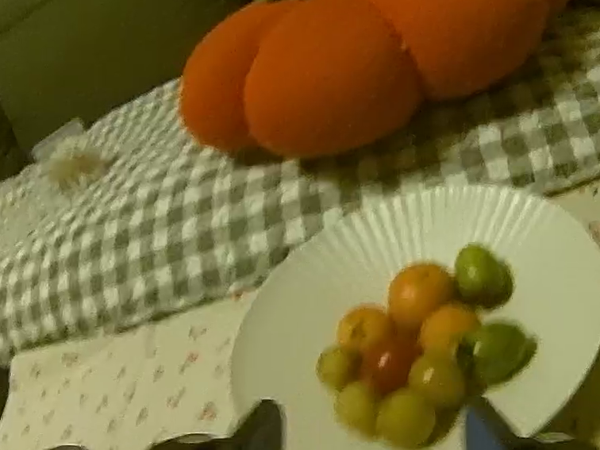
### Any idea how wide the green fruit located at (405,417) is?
The green fruit located at (405,417) is roughly 2.6 centimetres across.

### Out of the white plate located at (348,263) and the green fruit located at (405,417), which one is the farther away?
In terms of distance to the camera, between the white plate located at (348,263) and the green fruit located at (405,417) the larger belongs to the white plate.

